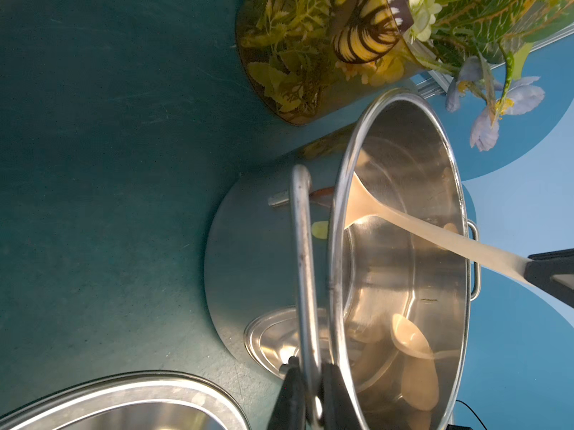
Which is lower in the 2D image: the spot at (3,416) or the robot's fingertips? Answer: the spot at (3,416)
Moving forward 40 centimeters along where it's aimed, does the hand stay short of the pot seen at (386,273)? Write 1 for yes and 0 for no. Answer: 0
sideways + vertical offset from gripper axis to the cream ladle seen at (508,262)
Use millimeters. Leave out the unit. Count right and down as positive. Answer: +150, +24
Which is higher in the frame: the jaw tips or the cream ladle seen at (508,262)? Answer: the cream ladle seen at (508,262)
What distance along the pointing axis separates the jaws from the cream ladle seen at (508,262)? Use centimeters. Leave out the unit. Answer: 9.3
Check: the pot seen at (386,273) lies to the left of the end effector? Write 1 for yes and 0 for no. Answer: 0
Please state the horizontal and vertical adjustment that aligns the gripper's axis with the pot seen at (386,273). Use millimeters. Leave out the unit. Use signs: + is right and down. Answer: +97, +126
